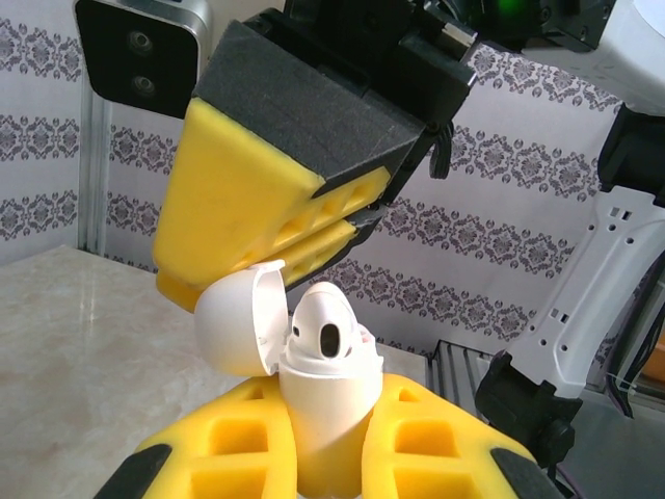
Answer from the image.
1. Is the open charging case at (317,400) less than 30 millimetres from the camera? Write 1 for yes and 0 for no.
0
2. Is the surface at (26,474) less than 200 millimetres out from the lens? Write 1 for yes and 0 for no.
0
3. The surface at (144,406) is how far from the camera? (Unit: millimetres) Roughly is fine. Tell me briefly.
Roughly 450 millimetres from the viewpoint.
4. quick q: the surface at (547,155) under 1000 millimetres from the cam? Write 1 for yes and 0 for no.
1
